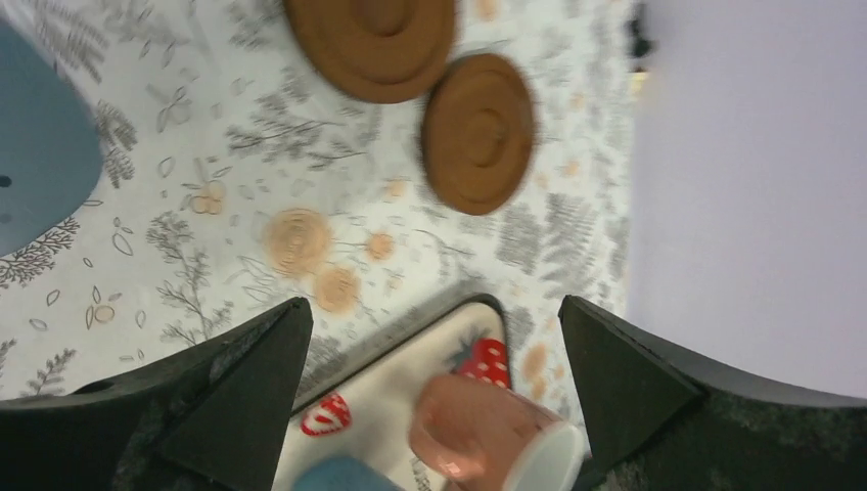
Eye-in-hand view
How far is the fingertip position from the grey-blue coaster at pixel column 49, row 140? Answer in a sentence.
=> From the end effector fingertips to the grey-blue coaster at pixel column 49, row 140 it is 16.1 centimeters.
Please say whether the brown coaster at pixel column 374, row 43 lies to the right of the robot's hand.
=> no
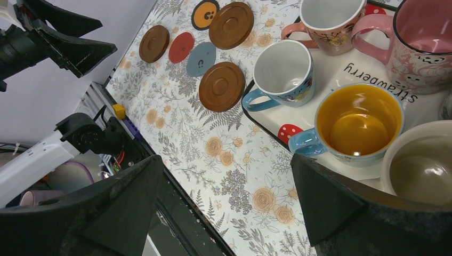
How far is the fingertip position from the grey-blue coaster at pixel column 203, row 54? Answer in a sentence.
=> From the end effector fingertips to the grey-blue coaster at pixel column 203, row 54 it is 44.5 centimeters.
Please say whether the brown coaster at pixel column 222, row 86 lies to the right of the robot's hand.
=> no
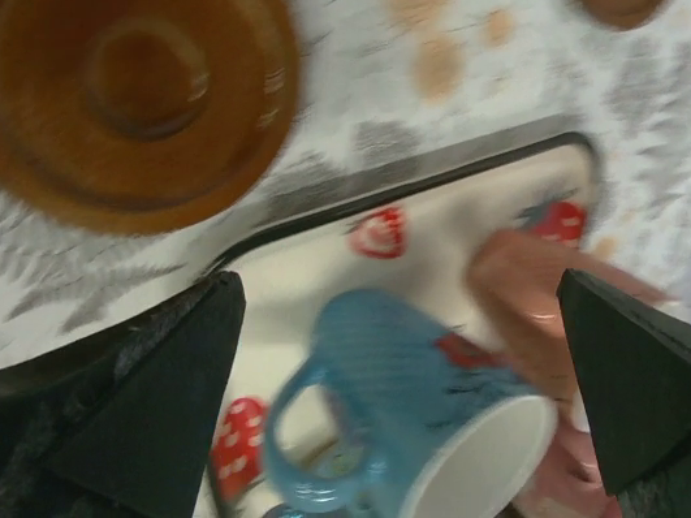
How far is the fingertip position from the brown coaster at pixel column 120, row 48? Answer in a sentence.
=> From the end effector fingertips to the brown coaster at pixel column 120, row 48 it is 11.5 centimeters.
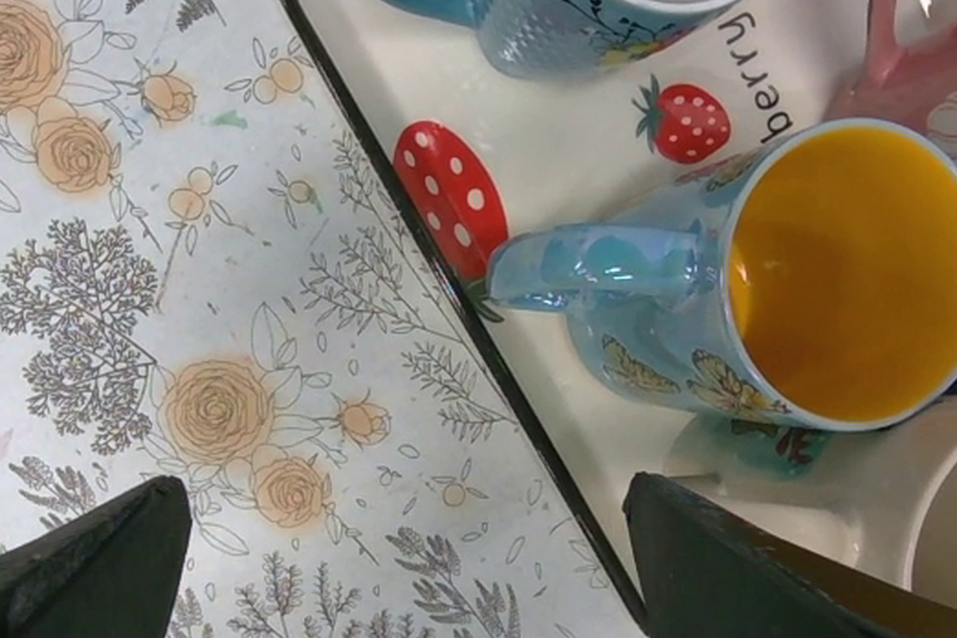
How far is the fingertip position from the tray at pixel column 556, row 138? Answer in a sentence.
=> From the end effector fingertips to the tray at pixel column 556, row 138 it is 21.1 centimeters.
